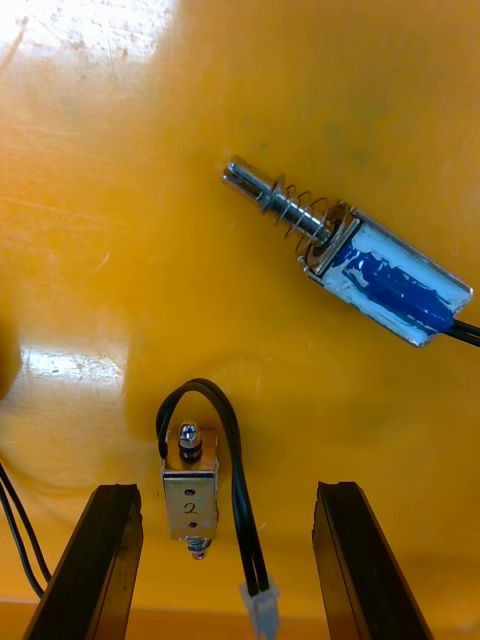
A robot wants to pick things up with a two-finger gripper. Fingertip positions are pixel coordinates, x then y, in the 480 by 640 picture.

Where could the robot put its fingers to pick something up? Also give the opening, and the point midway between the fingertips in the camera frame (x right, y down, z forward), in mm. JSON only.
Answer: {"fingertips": [[124, 452], [279, 447]], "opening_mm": 43, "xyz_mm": [-8, 39, 110]}

